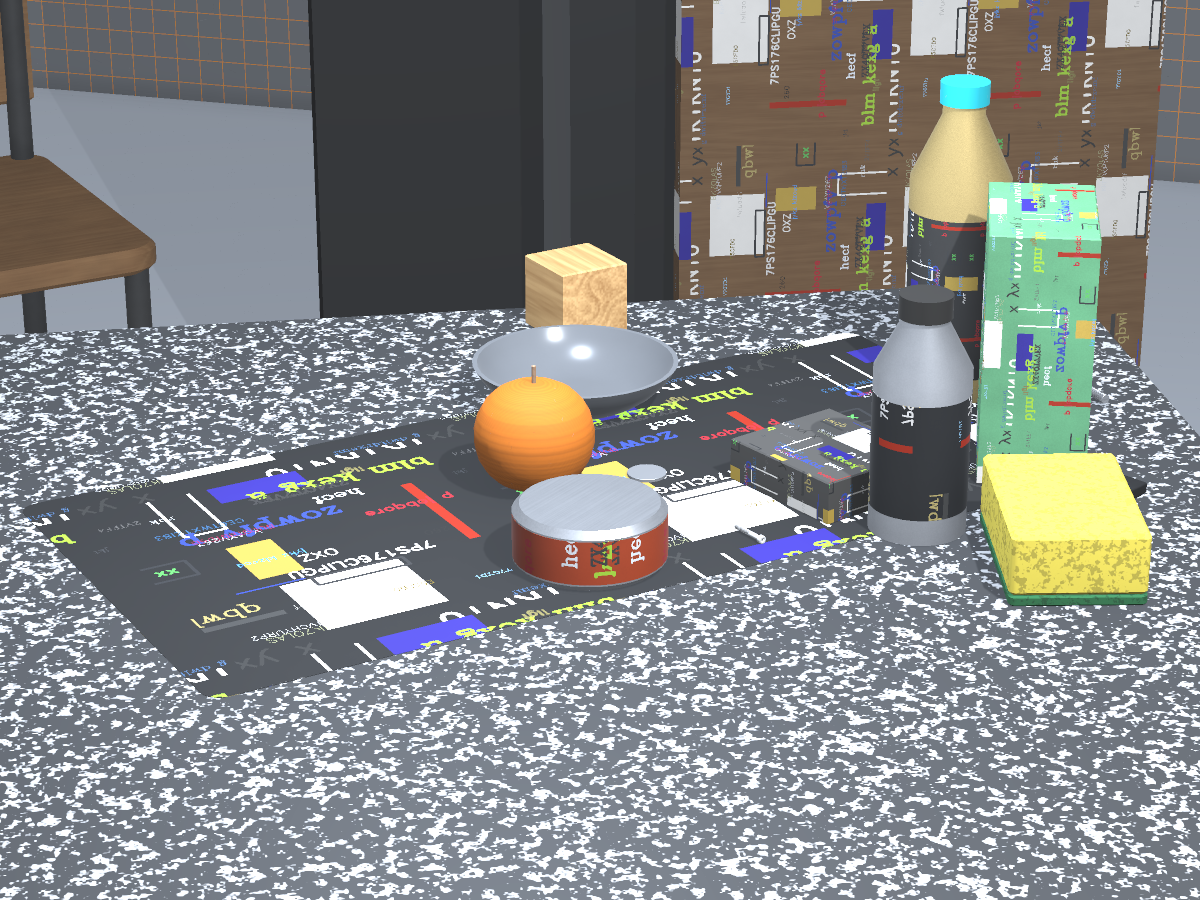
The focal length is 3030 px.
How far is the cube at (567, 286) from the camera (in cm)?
201.0
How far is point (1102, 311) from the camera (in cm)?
358.9
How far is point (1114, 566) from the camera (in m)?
1.59
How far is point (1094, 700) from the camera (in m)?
1.50
